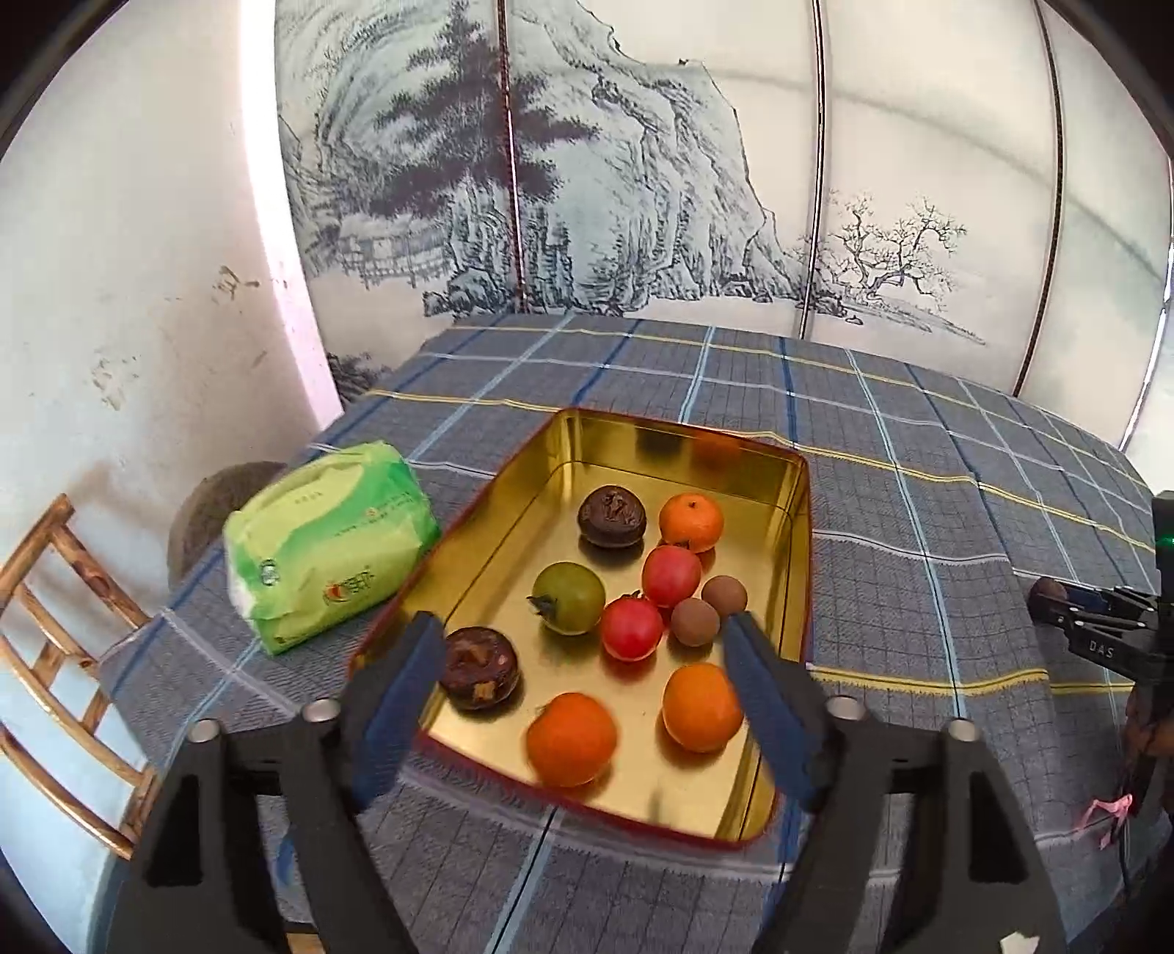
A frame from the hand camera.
### Smaller in real life: the green fruit at pixel [569, 597] or the green tissue pack?
green fruit

### Give the horizontal direction the green tissue pack has to move in to be centred in the image.
right

### If the robot picked up the green fruit at pixel [569, 597], which horizontal direction would it need to carry it to reach the green tissue pack?
left

